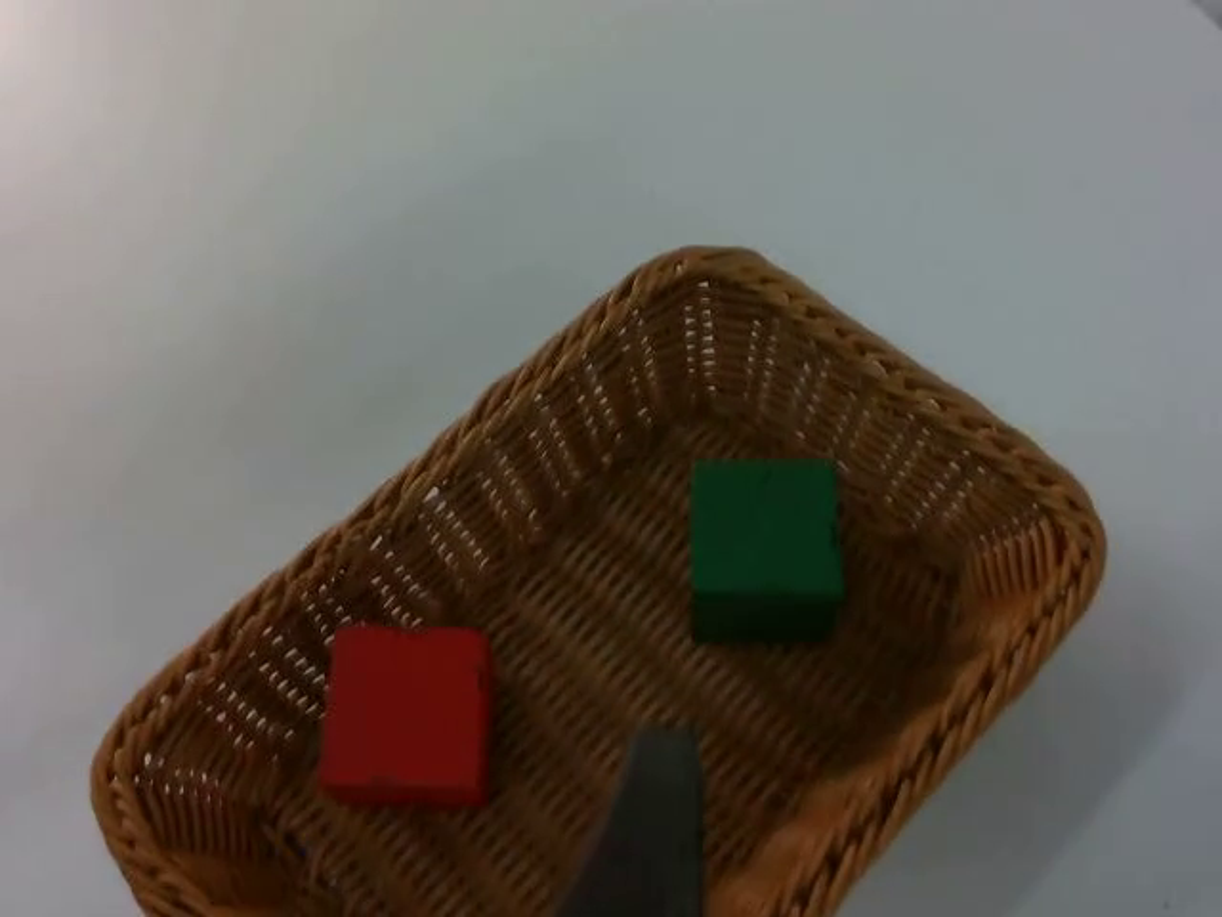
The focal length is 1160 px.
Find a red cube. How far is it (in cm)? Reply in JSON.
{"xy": [403, 713], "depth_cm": 36.0}
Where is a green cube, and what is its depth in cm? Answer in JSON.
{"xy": [764, 543], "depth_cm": 38.0}
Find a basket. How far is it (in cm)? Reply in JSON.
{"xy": [898, 381], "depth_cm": 40.4}
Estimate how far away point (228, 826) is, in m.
0.382
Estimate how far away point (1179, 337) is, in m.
0.484
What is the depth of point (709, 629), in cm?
40.5
